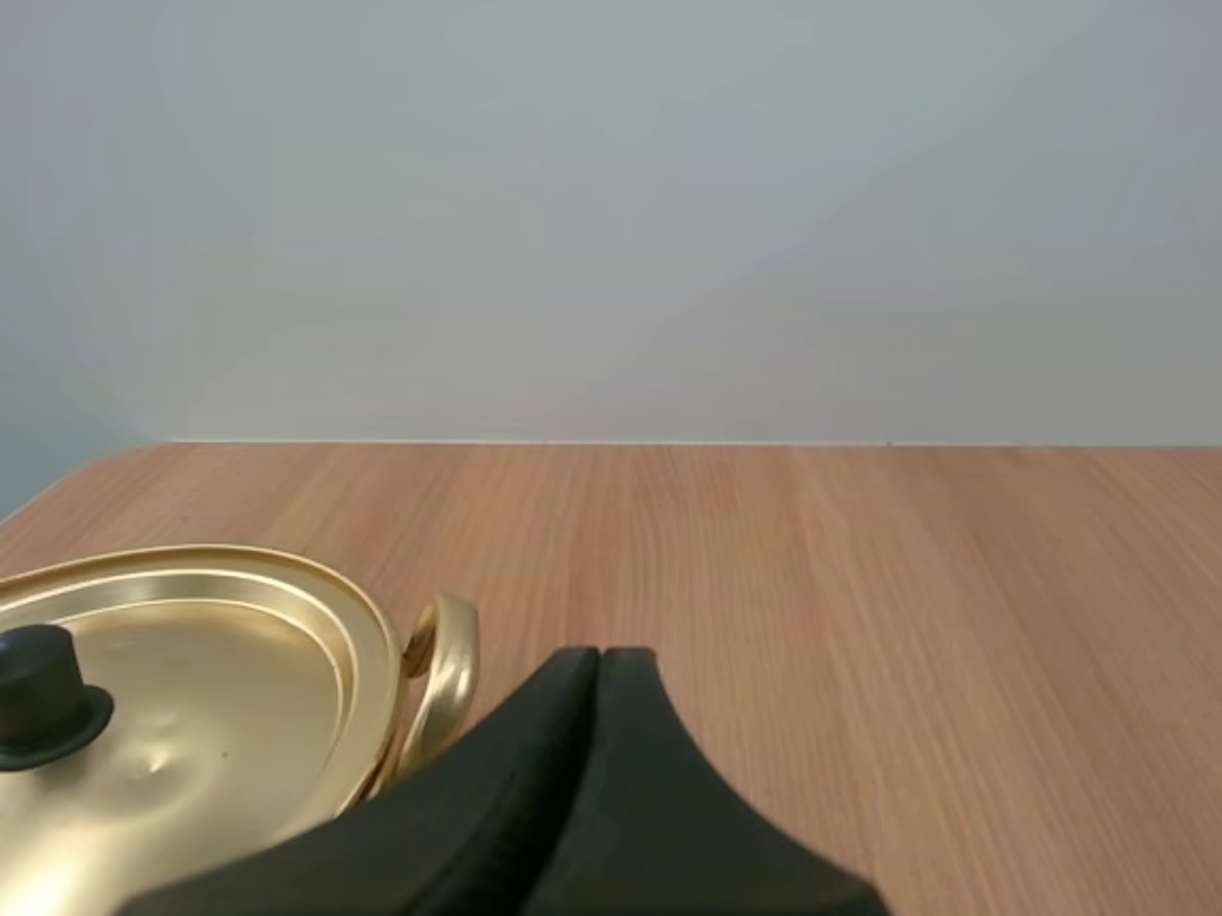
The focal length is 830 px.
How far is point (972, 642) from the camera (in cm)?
34.4
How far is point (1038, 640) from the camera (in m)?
0.35
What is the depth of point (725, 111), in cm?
40.8
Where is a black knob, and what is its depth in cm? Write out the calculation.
Pixel: (45, 693)
Endpoints: (57, 625), (57, 759)
Apparent size = 759 − 625 = 134 px
Physical size ≈ 3.2 cm
Depth = focal length × physical size ÷ apparent size = 830 × 3.2 ÷ 134 = 19.8 cm
